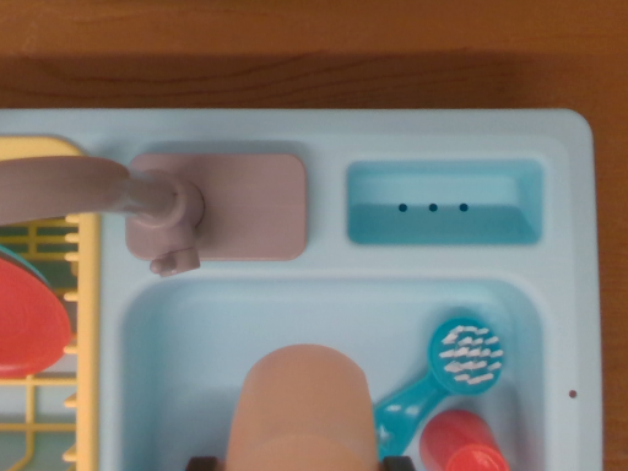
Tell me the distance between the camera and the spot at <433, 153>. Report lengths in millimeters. 360mm
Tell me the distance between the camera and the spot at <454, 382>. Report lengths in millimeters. 391mm
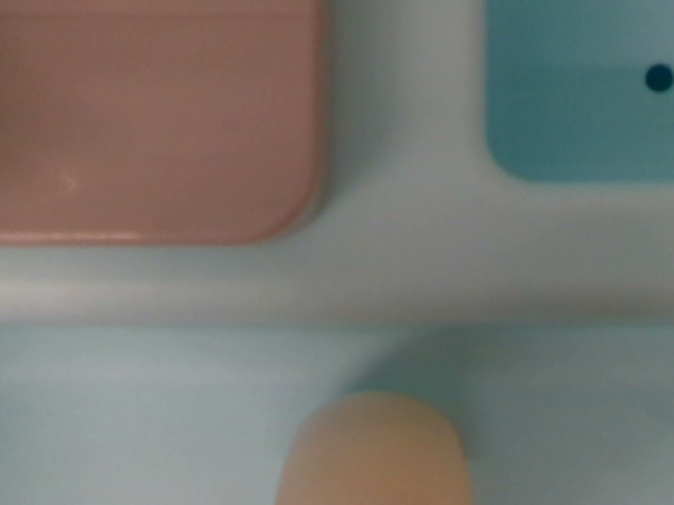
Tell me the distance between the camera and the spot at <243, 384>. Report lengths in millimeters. 187mm
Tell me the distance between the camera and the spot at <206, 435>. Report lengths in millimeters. 187mm
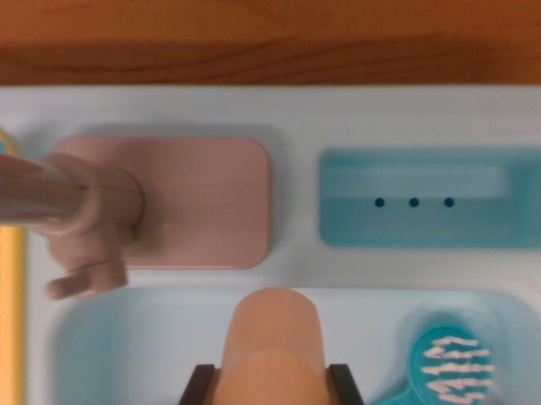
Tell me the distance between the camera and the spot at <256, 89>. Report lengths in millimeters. 212mm
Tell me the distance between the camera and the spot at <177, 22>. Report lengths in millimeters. 312mm
